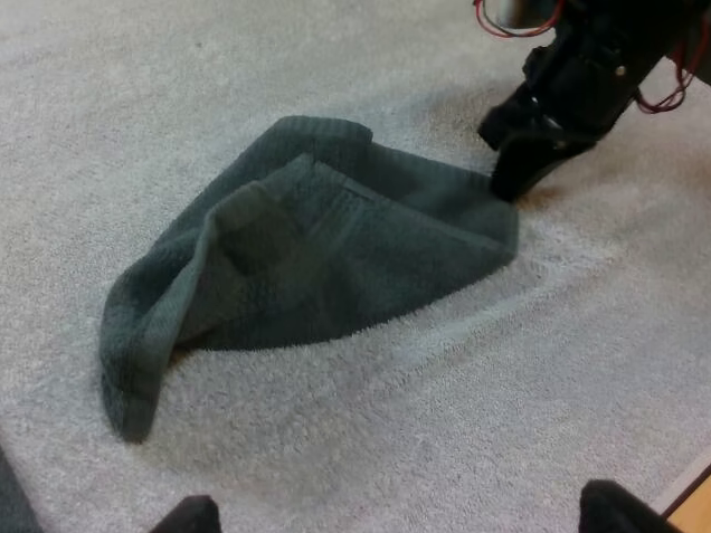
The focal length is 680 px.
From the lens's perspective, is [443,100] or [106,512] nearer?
[106,512]

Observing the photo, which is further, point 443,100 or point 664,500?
point 443,100

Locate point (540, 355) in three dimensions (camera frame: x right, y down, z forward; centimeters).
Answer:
(10.8, 5.2, 39.7)

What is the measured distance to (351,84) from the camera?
1.757 ft

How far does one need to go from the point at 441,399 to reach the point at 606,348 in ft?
0.370

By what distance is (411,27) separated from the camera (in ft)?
1.922

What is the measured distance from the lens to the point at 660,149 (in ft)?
1.757

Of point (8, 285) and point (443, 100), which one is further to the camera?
point (443, 100)

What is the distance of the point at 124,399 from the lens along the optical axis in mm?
343

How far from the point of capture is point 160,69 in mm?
518

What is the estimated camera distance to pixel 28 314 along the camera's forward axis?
1.223ft

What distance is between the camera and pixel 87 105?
483 millimetres

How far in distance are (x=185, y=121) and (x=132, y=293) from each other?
15.6cm

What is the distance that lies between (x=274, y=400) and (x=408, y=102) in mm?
276

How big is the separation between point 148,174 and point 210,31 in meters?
0.167

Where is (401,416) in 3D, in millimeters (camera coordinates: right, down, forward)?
(25, 80, 361)

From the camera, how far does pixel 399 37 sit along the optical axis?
576 mm
